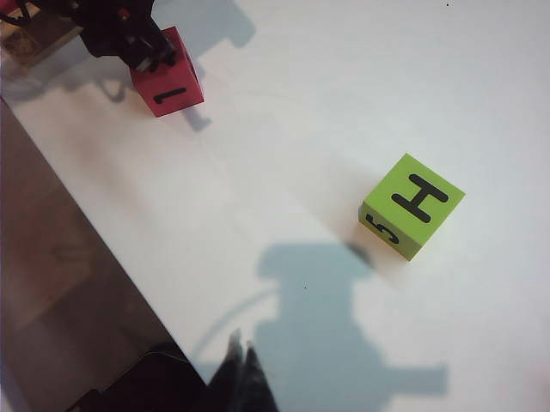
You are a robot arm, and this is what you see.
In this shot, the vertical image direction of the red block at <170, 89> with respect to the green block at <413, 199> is up.
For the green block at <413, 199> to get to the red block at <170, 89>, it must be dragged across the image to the left.
